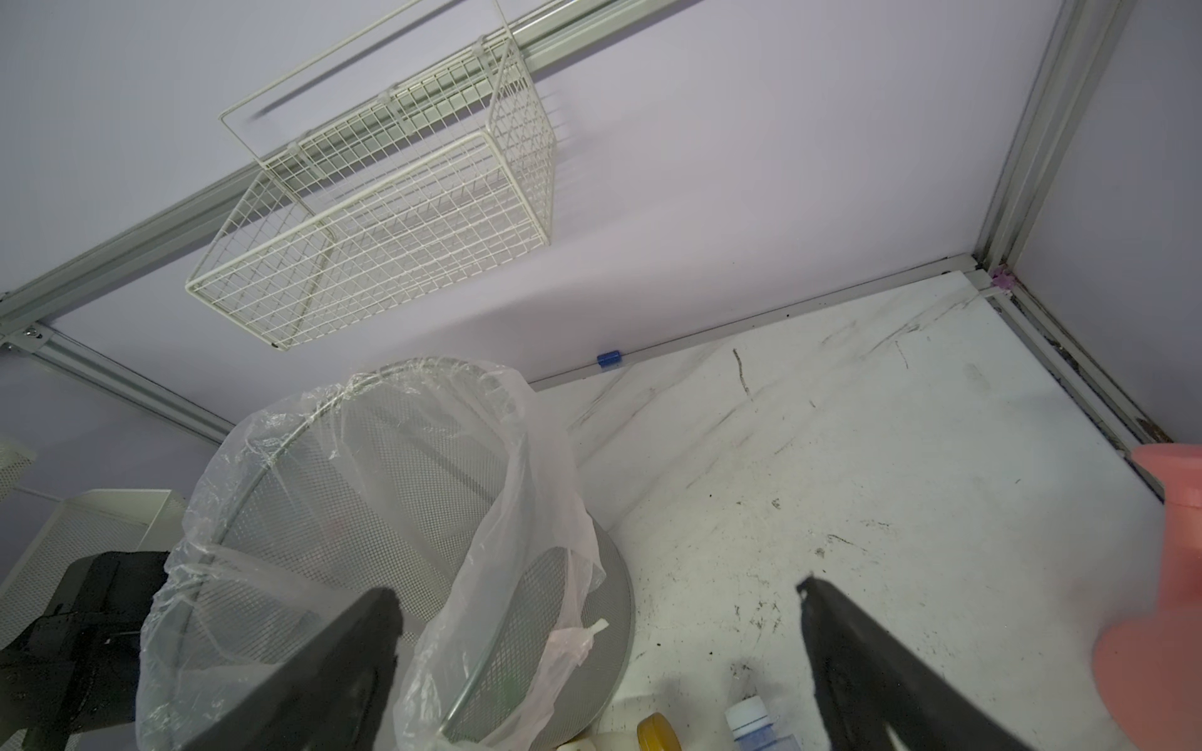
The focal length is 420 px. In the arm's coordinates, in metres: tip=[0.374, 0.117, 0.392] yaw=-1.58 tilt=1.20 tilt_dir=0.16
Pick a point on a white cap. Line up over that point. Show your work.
White cap: pixel (749, 713)
Going straight down, the gripper lands at: (754, 704)
Error right in the picture ≈ -0.005 m
Error up in the picture ≈ -0.005 m
Picture right, in the arm's axes = (cos(yaw), sin(yaw)) = (cos(-1.58), sin(-1.58)) = (-0.009, -1.000)
Picture up, in the arm's axes = (-sin(yaw), cos(yaw)) = (1.000, -0.009)
Move = error right · picture right + error up · picture up = -0.005 · (-0.009, -1.000) + (-0.005) · (1.000, -0.009) = (-0.005, 0.005) m
Goal = tip + move = (0.374, 0.117) + (-0.005, 0.005) = (0.369, 0.122) m
Length of the move = √((-0.005)² + 0.005²) = 0.007 m
Lined up already (within 0.02 m)? 0.007 < 0.02, so yes
